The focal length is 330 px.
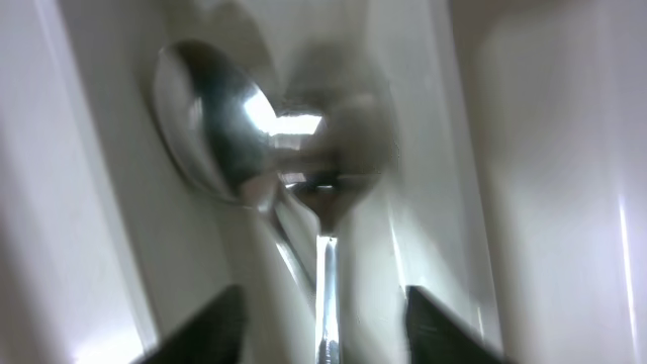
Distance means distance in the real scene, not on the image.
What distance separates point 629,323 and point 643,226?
49 millimetres

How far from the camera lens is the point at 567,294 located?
15.1cm

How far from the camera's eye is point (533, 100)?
0.464 ft

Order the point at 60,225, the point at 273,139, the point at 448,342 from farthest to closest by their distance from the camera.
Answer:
the point at 60,225
the point at 273,139
the point at 448,342

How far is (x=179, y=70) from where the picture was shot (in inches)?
4.25

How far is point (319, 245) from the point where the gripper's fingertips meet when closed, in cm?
4.3

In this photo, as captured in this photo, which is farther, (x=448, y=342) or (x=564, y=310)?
(x=564, y=310)

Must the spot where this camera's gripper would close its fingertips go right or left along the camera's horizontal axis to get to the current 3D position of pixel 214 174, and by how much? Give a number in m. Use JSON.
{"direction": "left", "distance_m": 0.037}

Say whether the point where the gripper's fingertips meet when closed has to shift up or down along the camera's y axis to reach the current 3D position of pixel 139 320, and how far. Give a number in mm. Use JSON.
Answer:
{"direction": "down", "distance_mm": 27}

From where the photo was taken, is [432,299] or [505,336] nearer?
[432,299]

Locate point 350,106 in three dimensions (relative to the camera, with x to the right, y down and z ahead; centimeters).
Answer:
(1.1, -2.8, 12.6)

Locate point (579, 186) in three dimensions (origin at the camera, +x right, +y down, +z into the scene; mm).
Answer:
(117, 3, 147)

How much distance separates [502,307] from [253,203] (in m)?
0.124

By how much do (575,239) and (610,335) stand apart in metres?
0.051

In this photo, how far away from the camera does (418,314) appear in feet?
0.284

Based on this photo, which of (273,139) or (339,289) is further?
(339,289)

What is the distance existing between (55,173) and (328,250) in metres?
0.119

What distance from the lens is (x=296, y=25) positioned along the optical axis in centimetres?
13.2

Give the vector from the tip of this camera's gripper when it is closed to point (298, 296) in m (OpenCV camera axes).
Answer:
(-0.010, 0.017, 0.051)

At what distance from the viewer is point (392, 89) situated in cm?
13.0

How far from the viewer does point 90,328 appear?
0.144 metres

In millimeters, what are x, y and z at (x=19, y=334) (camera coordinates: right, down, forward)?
(-132, 67, 143)

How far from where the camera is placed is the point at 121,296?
143mm

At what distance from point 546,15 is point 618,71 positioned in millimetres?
37

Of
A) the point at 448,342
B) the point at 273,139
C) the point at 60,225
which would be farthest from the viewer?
the point at 60,225

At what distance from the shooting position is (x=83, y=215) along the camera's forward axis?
0.139 meters
